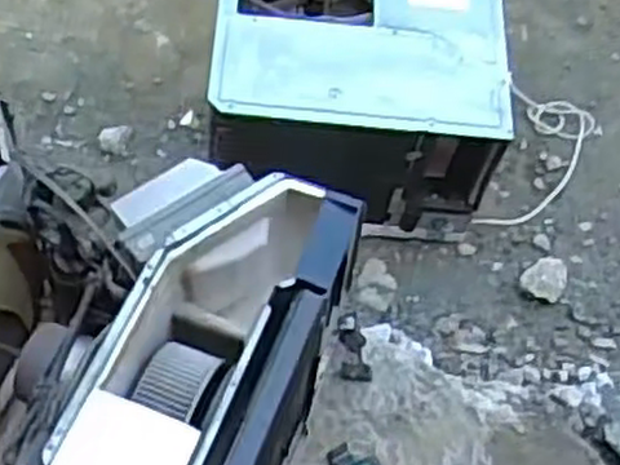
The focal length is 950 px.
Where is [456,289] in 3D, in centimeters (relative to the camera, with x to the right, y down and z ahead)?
(28.3, 11.2, 185.4)

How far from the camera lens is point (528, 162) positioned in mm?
2079

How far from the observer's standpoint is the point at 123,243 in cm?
124.0

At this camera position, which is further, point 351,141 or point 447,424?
point 351,141

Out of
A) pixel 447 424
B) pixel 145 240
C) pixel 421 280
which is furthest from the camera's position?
pixel 421 280

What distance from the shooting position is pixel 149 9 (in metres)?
2.16

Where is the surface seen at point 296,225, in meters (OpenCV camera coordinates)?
(-0.019, -0.009, 1.289)

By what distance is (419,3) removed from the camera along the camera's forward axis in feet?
5.84

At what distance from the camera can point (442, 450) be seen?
1.48m

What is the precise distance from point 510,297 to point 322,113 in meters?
0.55

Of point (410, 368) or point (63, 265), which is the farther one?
point (410, 368)

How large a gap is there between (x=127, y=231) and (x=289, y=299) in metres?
0.24

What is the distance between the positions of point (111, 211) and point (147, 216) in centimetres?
7.4

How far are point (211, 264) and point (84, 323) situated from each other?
7.31 inches

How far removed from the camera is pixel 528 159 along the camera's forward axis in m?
2.08

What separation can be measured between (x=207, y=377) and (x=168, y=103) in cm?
98.8

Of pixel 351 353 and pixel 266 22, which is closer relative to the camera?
pixel 351 353

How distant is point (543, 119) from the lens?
2140mm

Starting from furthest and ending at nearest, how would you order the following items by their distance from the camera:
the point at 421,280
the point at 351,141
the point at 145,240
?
the point at 421,280
the point at 351,141
the point at 145,240

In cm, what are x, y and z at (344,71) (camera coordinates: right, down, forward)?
(5.9, -28.2, 166.7)

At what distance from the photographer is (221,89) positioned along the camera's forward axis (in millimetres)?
1630

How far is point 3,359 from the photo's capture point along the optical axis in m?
1.46

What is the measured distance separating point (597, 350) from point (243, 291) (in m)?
0.79
